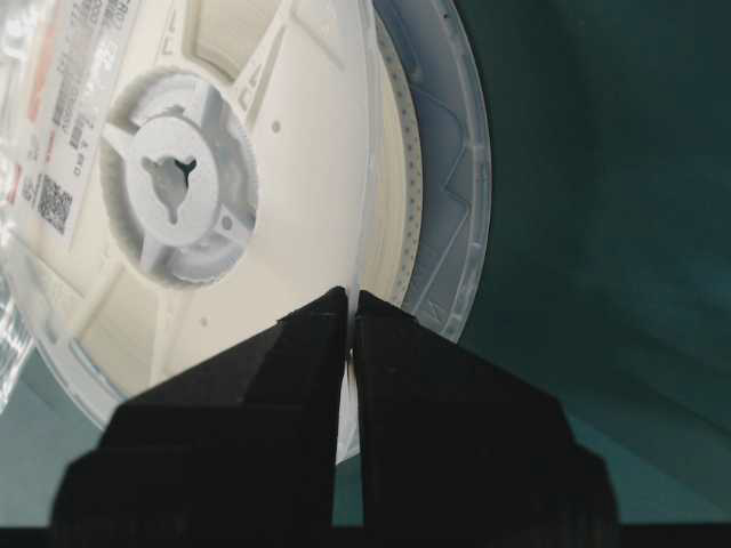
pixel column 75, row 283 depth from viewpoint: 23 cm
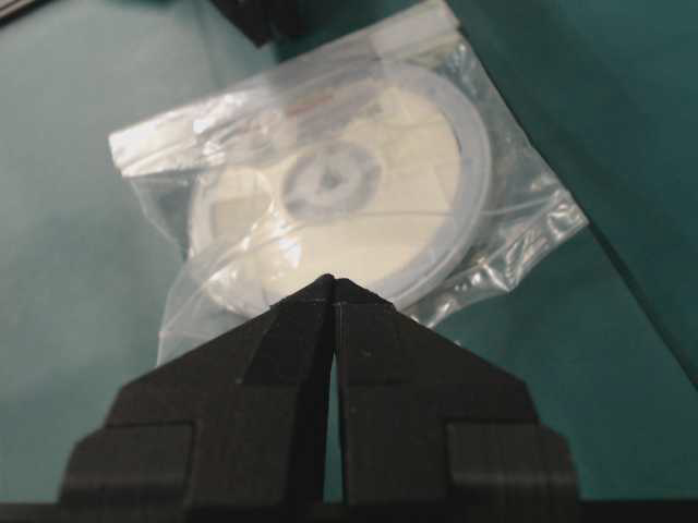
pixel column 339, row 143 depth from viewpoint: 41 cm
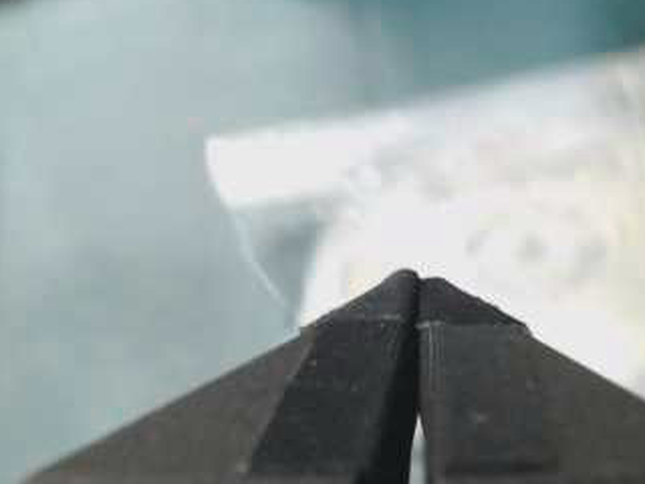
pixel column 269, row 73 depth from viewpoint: 62 cm
